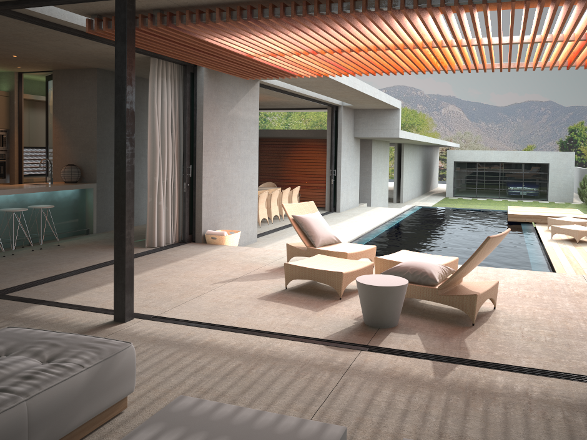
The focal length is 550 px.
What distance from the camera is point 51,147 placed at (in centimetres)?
1076

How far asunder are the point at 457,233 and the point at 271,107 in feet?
25.6

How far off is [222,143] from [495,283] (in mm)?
5641

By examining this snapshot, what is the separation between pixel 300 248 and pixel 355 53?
2.68 meters

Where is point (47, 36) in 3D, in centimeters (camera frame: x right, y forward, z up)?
(-316, 696, 235)

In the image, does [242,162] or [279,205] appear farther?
[279,205]

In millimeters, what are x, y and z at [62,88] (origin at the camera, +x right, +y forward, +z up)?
(-4205, 9958, 2389)

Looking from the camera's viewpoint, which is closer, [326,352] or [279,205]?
[326,352]

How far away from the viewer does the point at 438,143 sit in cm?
2792

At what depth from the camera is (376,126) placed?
17651 mm

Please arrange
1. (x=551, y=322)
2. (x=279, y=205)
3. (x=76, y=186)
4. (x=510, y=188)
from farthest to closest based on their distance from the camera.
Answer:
1. (x=510, y=188)
2. (x=279, y=205)
3. (x=76, y=186)
4. (x=551, y=322)

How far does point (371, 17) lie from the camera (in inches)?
192

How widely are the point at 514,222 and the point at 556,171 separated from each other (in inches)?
683

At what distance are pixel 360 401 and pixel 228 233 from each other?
6527 millimetres

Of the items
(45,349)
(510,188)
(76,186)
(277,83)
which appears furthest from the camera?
(510,188)

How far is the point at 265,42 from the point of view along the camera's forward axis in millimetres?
6214

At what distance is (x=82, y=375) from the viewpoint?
9.59ft

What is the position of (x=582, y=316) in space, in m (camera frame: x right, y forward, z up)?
(2.80, 5.41, -0.93)

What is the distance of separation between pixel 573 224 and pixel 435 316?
953cm

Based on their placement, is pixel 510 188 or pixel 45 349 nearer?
pixel 45 349

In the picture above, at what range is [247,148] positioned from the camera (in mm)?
10616

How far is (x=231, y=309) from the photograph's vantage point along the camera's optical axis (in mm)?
5473

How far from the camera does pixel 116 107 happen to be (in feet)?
15.6
